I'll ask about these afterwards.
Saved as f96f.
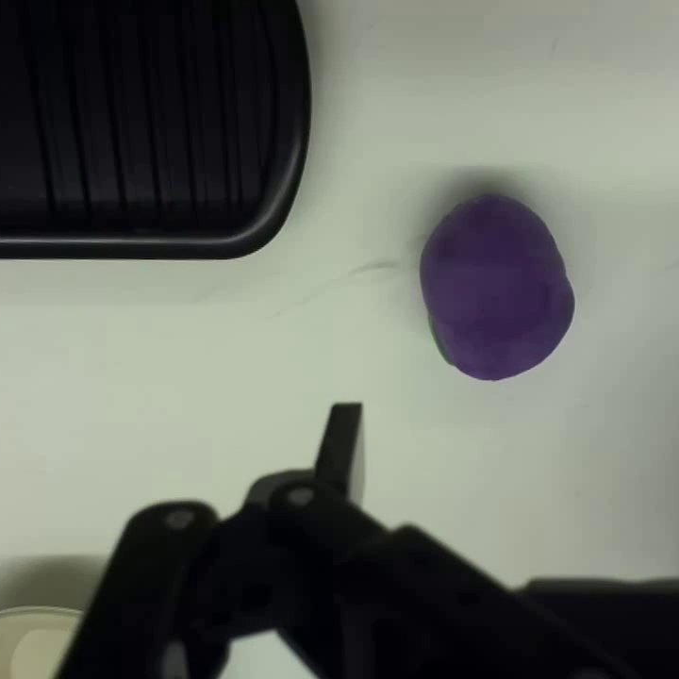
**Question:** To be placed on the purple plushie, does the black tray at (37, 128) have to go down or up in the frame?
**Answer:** Down.

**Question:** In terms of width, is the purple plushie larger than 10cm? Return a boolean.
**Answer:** False

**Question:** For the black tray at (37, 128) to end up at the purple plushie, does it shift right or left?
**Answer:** Right.

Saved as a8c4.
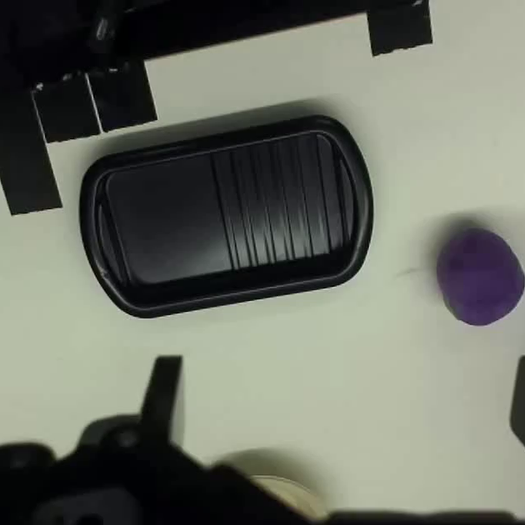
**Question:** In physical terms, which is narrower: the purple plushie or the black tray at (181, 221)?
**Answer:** The purple plushie.

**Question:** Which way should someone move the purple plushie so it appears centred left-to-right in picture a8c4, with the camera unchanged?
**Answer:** Left.

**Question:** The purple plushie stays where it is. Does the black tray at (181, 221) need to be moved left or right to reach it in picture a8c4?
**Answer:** Right.

